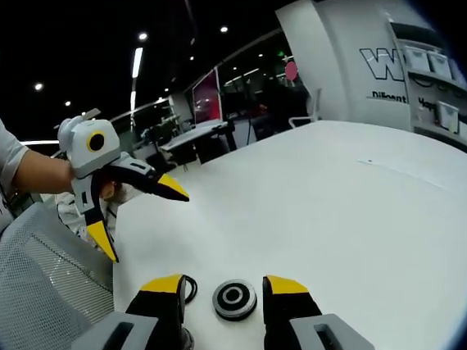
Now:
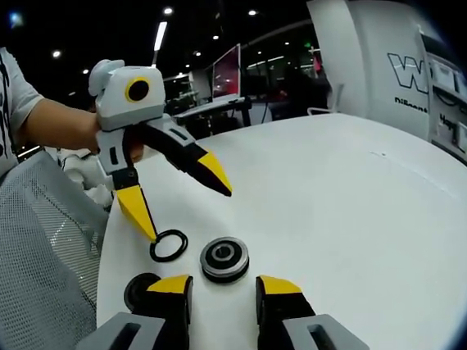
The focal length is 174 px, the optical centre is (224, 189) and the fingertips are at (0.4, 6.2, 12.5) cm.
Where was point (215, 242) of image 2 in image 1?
[225, 285]
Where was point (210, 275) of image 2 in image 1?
[223, 315]
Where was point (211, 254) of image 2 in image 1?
[222, 297]
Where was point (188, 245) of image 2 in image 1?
[198, 288]
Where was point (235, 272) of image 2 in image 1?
[246, 311]
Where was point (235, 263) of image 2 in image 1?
[245, 304]
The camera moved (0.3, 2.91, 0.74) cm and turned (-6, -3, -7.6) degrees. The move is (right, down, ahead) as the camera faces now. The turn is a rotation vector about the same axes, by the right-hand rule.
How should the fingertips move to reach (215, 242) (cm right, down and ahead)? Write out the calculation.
Same point in image 1: (225, 285)
Lens distortion: too large to triangulate
Depth ≈ 15.5 cm
Right of the camera = (x - centre x) * depth / focal length = (215 - 224) * 15.5 / 174 = -0.8 cm
Down from the camera = (y - centre y) * depth / focal length = (242 - 189) * 15.5 / 174 = 4.7 cm
From the fingertips = (right, down, depth) - fingertips = (-0.8, 4.7, 15.5) - (0.4, 6.2, 12.5) = (-1.2, -1.5, 3.0) cm
Between the fingers? no
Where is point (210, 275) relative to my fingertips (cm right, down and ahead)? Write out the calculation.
Same point in image 1: (223, 315)
Lens distortion: too large to triangulate
Depth ≈ 13.1 cm
Right of the camera ≈ -1.2 cm
Down from the camera ≈ 7.0 cm
From the fingertips = (right, down, depth) - fingertips = (-1.2, 7.0, 13.1) - (0.4, 6.2, 12.5) = (-1.6, 0.8, 0.6) cm
Between the fingers? maybe
